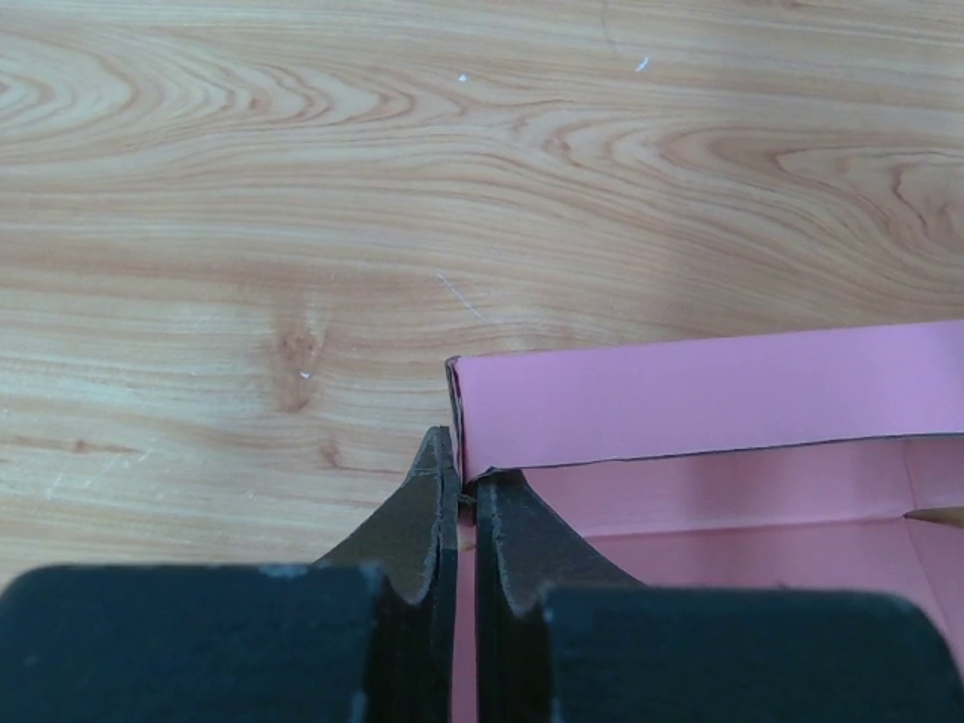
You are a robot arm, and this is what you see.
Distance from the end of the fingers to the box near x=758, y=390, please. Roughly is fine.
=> ~65mm.
